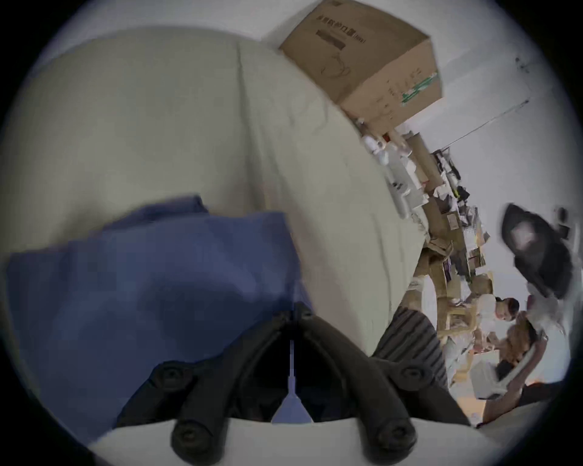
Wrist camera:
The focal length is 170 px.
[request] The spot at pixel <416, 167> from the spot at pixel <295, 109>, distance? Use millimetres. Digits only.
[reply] 1311
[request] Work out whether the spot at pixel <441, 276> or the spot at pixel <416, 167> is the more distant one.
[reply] spot at pixel <416, 167>
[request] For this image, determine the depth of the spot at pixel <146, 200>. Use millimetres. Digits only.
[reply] 98
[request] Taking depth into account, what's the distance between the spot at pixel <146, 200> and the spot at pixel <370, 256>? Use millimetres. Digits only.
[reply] 286
